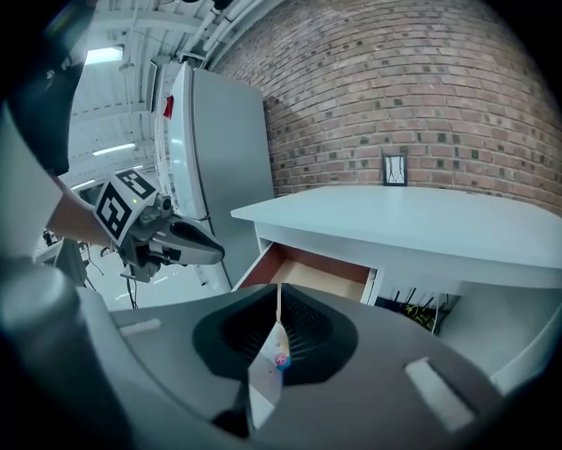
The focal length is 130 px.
nearer item, the point at (234, 257) vs the point at (356, 156): point at (356, 156)
nearer item, the point at (352, 176) vs the point at (259, 192): point at (352, 176)
estimated depth of the point at (249, 154) (cm): 75.9
camera depth of the point at (327, 155) (cm): 69.2
distance from camera to the point at (235, 144) (cm): 67.4
